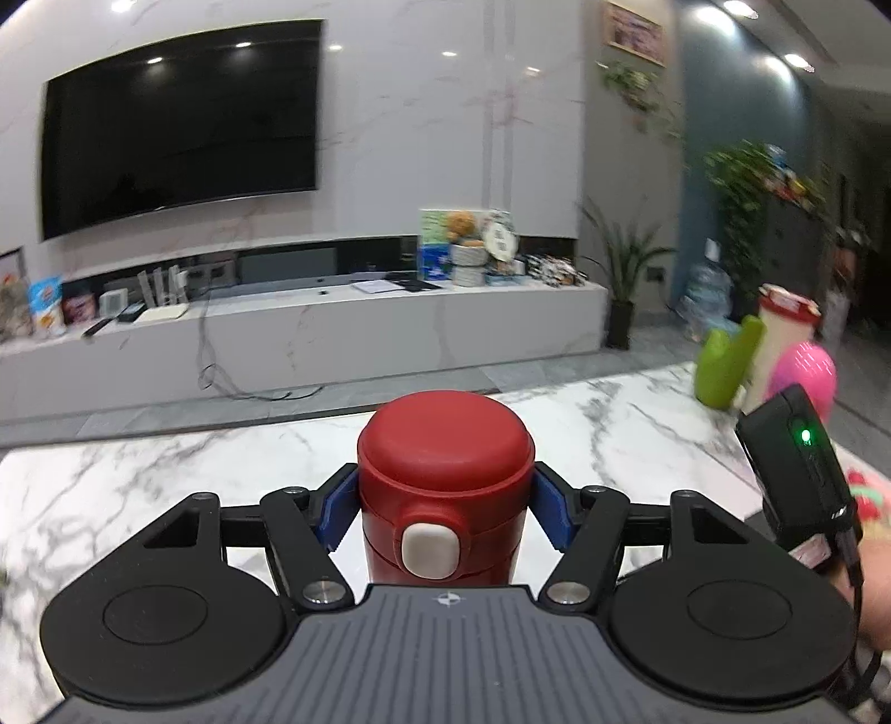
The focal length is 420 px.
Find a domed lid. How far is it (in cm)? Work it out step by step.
Position in the image: (445, 446)
Edges: (358, 441), (532, 441)
Size in the image = 532 − 358 = 174 px
True size ≈ 5.3 cm
Depth = focal length × true size ÷ size in the image = 420 × 5.3 ÷ 174 = 12.8 cm
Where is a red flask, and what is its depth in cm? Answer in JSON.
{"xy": [445, 495], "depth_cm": 11.0}
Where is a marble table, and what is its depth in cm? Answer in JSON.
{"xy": [166, 473], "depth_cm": 35.7}
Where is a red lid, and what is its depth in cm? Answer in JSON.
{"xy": [787, 304], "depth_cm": 38.1}
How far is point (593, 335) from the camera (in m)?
1.802
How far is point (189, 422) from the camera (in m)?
1.198
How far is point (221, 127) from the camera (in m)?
1.129
